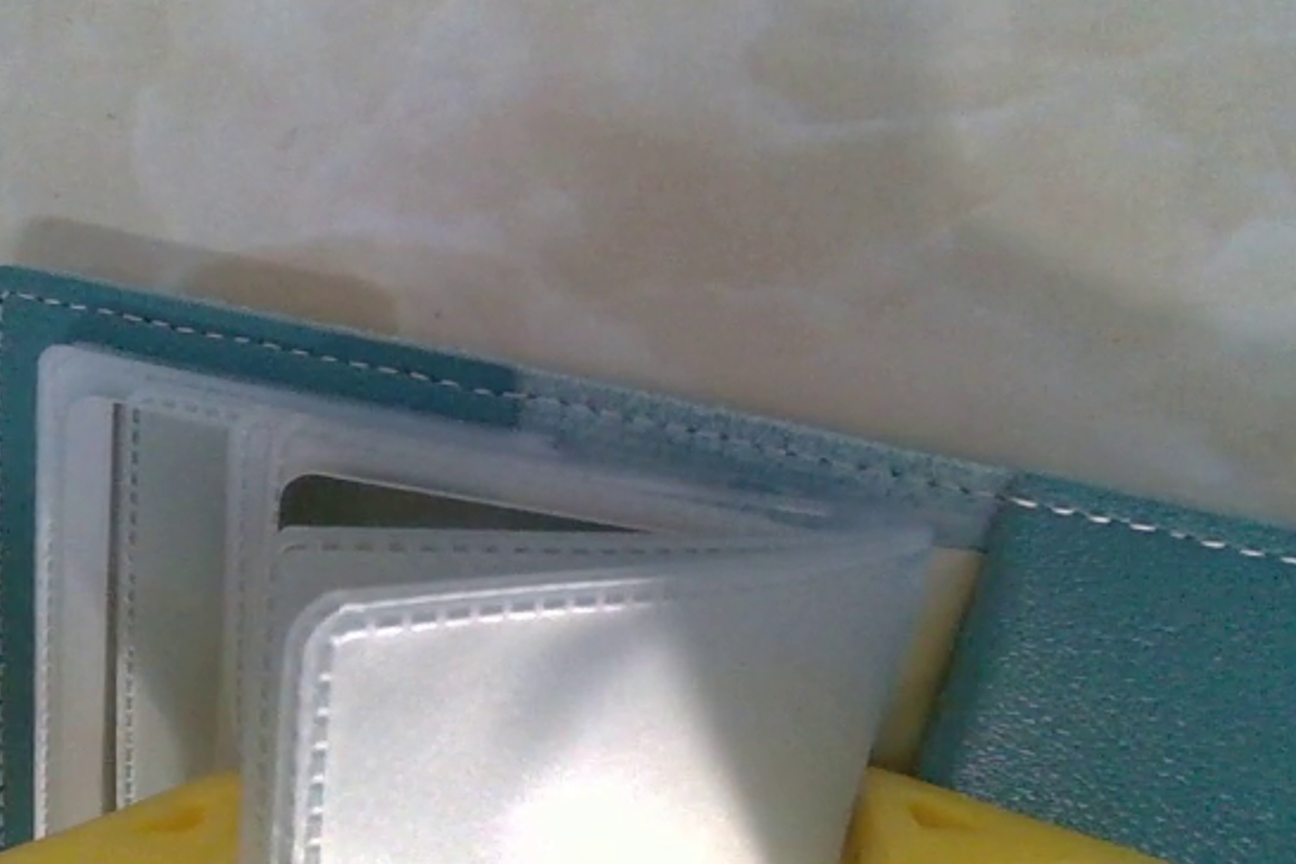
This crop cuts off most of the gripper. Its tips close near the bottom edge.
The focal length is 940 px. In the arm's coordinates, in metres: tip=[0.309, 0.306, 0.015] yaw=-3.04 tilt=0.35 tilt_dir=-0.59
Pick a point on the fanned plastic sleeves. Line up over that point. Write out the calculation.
Fanned plastic sleeves: at (566, 770)
Spot straight below the gripper: (547, 823)
Gap right in the image ≈ 0.007 m
Gap up in the image ≈ 0.017 m
Image right, in the arm's axes = (cos(yaw), sin(yaw)) = (cos(-3.04), sin(-3.04)) = (-0.995, -0.101)
Image up, in the arm's axes = (-sin(yaw), cos(yaw)) = (0.101, -0.995)
Move = gap right × image right + gap up × image up = 0.007 × (-0.995, -0.101) + 0.017 × (0.101, -0.995) = (-0.005, -0.018) m
Target = tip + move = (0.309, 0.306) + (-0.005, -0.018) = (0.304, 0.288) m
Distance to move = √((-0.005)² + (-0.018)²) = 0.019 m
Lined up already (within 0.02 m)? 0.019 < 0.02, so yes
